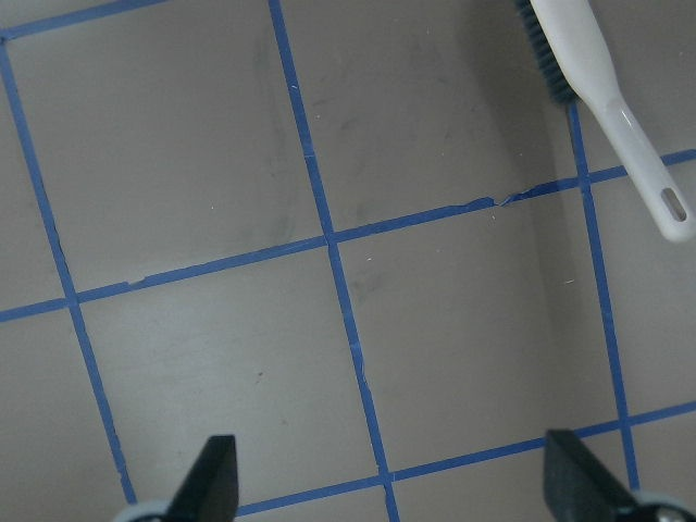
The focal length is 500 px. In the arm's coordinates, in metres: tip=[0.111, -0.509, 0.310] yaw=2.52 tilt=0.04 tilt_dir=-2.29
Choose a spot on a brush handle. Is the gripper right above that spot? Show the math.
Brush handle: pixel (666, 201)
Going straight down, the gripper lands at: (363, 306)
Gap right in the picture ≈ 0.232 m
Gap up in the picture ≈ 0.089 m
Picture right, in the arm's axes = (cos(yaw), sin(yaw)) = (cos(2.52), sin(2.52)) = (-0.813, 0.582)
Picture up, in the arm's axes = (-sin(yaw), cos(yaw)) = (-0.582, -0.813)
Move = gap right * picture right + gap up * picture up = 0.232 * (-0.813, 0.582) + 0.089 * (-0.582, -0.813) = (-0.240, 0.063) m
Target = tip + move = (0.111, -0.509) + (-0.240, 0.063) = (-0.129, -0.446) m
Length of the move = sqrt((-0.240)^2 + 0.063^2) = 0.248 m
Lined up (within 0.02 m)? 0.248 >= 0.02, so no
